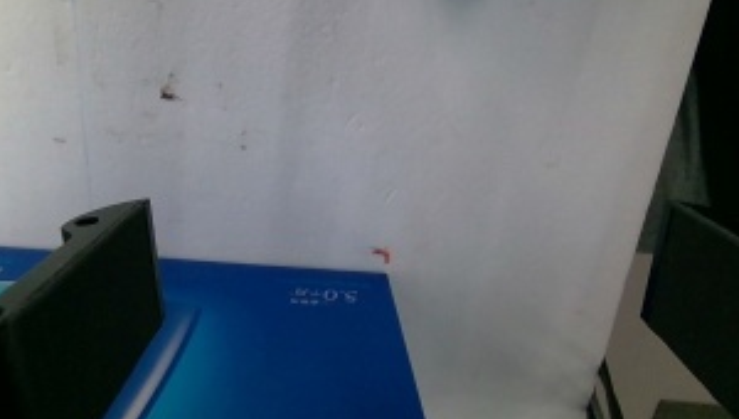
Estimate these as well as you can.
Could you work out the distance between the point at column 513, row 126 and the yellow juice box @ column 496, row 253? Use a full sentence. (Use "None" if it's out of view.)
None
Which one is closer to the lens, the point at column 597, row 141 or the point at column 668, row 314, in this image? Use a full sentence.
Out of the point at column 597, row 141 and the point at column 668, row 314, closest to the camera is the point at column 668, row 314.
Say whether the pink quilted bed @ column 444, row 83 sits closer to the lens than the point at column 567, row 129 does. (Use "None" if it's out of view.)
None
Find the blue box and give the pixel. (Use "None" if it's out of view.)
column 240, row 383
